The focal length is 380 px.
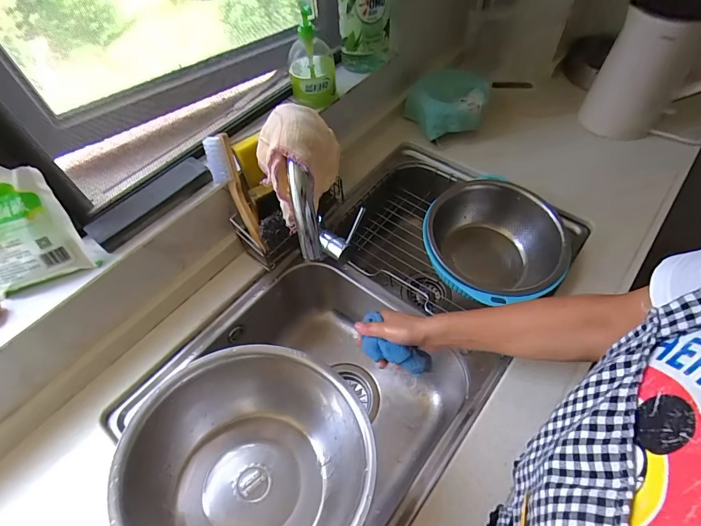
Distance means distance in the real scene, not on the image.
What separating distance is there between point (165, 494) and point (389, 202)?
66.2cm

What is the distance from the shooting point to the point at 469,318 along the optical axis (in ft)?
1.619

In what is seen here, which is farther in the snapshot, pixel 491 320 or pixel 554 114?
pixel 554 114

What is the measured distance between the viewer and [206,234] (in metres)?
0.630

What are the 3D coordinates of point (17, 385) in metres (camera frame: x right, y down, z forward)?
(-0.455, 0.167, 0.515)

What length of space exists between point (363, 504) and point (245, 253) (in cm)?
46.0

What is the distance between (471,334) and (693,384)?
0.912 feet

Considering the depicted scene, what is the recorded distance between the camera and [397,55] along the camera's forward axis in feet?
2.737

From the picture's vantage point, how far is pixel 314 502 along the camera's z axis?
46.7 centimetres

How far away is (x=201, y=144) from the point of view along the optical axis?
1.926 feet

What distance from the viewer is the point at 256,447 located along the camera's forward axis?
51.3cm

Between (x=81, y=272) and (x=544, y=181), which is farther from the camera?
(x=544, y=181)

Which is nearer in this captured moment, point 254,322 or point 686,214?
point 254,322

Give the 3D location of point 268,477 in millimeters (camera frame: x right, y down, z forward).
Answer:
(-105, 277, 486)

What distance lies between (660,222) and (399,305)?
0.519 m

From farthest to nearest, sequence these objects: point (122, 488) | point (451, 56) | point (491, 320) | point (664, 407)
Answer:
point (451, 56) > point (491, 320) > point (122, 488) > point (664, 407)

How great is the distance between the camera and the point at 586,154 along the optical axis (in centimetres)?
85.8

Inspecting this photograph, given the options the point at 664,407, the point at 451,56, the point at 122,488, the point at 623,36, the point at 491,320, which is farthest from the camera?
the point at 451,56

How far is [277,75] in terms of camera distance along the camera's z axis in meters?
0.707

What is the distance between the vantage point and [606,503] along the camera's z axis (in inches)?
8.52

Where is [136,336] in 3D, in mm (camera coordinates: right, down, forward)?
(-348, 119, 613)

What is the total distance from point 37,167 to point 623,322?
0.695m

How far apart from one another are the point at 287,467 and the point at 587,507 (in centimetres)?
37.9
